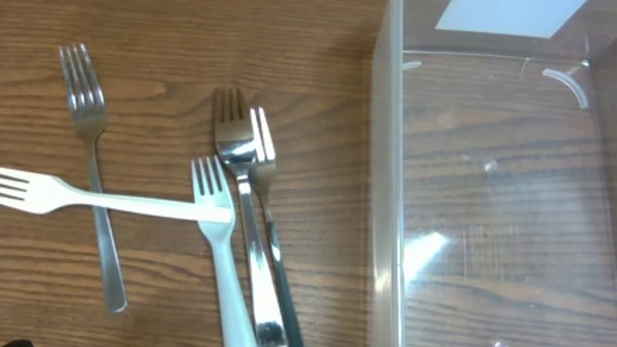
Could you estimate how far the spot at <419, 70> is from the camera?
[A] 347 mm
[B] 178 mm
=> [A] 347 mm
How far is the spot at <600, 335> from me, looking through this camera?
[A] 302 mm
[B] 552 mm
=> [A] 302 mm
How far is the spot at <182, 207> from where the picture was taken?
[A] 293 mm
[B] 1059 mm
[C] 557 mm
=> [A] 293 mm
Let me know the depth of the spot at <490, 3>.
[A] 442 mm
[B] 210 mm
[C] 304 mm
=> [C] 304 mm
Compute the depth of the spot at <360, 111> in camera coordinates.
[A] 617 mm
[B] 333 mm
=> [B] 333 mm
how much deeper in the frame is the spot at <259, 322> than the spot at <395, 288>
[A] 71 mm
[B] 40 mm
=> [A] 71 mm
